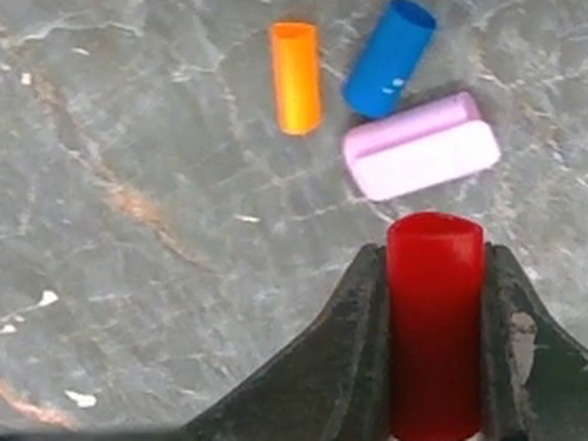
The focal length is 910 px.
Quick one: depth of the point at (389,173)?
Roughly 25.4 centimetres from the viewpoint.

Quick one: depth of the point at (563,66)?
Roughly 24.1 centimetres from the viewpoint.

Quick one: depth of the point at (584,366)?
Roughly 9.1 centimetres from the viewpoint.

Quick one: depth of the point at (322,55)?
Roughly 25.8 centimetres from the viewpoint.

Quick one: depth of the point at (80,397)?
Roughly 36.3 centimetres from the viewpoint.

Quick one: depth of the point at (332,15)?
Roughly 25.1 centimetres from the viewpoint.

